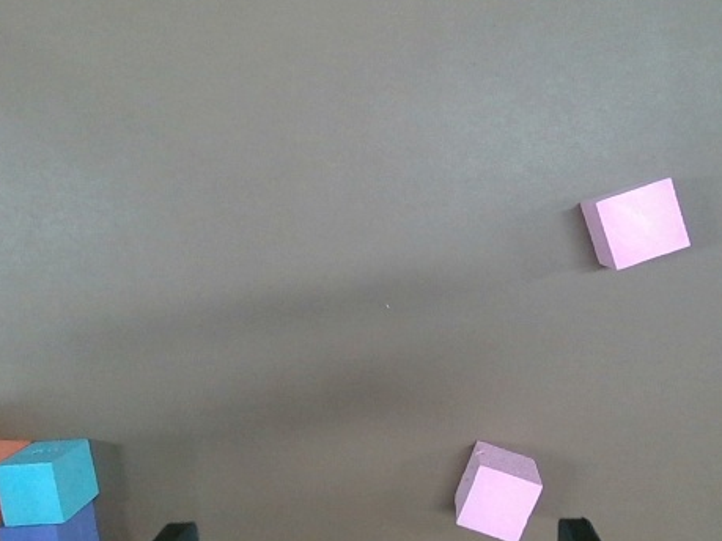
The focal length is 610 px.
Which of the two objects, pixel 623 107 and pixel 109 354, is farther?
pixel 109 354

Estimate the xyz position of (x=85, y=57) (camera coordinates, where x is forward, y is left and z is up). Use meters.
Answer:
(0.590, 0.249, 0.193)

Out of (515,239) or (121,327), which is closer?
(515,239)

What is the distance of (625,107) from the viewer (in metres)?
0.52

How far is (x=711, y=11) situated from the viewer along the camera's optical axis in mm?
505

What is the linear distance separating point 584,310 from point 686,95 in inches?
8.22

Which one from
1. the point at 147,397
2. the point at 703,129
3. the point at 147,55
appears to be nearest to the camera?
the point at 703,129

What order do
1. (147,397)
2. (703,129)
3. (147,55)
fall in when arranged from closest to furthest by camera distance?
1. (703,129)
2. (147,55)
3. (147,397)

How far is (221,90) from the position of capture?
22.63 inches

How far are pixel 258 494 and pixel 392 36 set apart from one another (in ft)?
1.50

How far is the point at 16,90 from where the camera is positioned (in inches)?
23.73

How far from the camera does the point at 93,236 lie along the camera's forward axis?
1.995ft

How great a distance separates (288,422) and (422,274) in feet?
0.65

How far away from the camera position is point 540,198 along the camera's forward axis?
54.2 cm

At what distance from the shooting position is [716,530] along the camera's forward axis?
550 mm

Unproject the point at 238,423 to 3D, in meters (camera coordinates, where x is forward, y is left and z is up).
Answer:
(0.608, 0.121, -0.152)

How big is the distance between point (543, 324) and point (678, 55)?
263 millimetres

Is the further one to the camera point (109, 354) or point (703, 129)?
point (109, 354)

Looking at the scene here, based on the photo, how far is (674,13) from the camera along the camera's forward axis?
0.51m

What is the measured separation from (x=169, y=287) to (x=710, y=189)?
0.51 m

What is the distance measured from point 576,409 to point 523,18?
35.9 centimetres

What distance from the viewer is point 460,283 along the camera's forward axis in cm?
56.1

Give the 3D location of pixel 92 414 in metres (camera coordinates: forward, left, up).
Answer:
(0.630, 0.269, -0.146)
